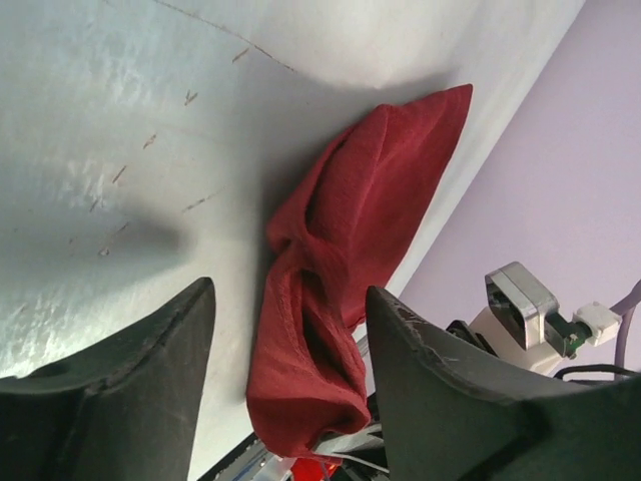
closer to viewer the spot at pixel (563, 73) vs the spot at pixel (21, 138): spot at pixel (21, 138)
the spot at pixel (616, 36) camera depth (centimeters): 71.8
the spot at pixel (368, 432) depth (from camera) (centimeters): 28.1
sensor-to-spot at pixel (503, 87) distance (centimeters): 50.7
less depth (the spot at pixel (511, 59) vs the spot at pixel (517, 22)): spot at pixel (517, 22)
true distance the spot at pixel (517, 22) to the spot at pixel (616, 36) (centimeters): 47.5
